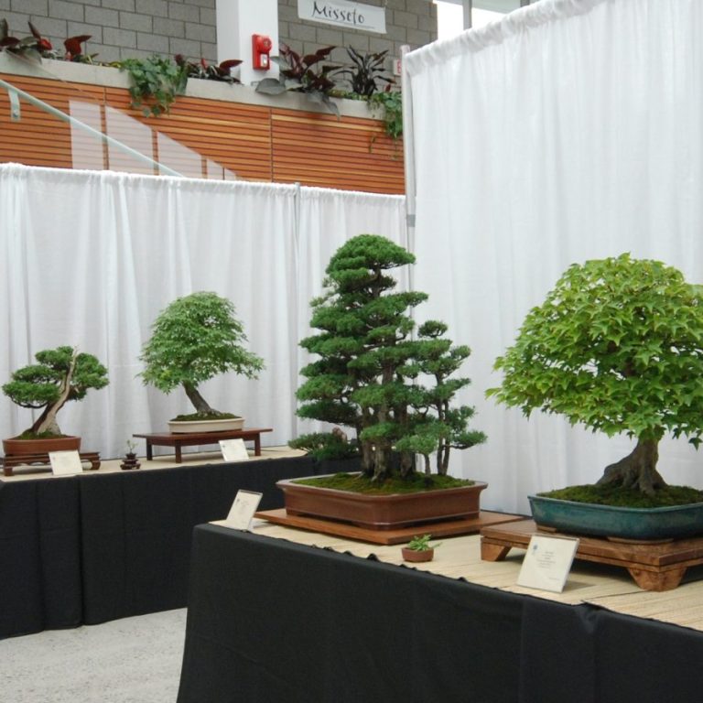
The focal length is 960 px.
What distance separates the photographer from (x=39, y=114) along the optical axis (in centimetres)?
421

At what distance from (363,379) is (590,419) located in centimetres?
76

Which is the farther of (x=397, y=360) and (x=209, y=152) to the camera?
(x=209, y=152)

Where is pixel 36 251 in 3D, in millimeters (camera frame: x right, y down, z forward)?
(-1345, -427, 4074)

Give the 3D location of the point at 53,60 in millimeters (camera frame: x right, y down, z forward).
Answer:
(-2031, -1981, 6512)

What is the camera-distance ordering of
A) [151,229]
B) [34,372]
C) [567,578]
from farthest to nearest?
[151,229]
[34,372]
[567,578]

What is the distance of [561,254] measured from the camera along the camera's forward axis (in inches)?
89.4

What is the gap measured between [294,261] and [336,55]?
215 inches

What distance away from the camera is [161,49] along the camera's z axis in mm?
8805

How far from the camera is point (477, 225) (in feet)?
8.14

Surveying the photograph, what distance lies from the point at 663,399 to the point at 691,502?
0.21m

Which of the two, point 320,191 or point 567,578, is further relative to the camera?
point 320,191

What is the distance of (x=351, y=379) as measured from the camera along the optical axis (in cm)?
220

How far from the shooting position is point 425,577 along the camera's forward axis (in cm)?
167

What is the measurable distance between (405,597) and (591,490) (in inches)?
15.0

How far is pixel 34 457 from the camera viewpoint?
11.7ft

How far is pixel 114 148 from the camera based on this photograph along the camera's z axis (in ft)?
14.4

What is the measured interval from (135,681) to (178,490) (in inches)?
35.3

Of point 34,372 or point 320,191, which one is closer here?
point 34,372

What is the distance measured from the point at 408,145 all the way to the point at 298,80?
4811mm

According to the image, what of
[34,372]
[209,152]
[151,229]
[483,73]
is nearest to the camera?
[483,73]

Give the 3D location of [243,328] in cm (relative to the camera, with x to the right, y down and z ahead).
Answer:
(-51, -11, 451)

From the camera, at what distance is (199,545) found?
2.27m
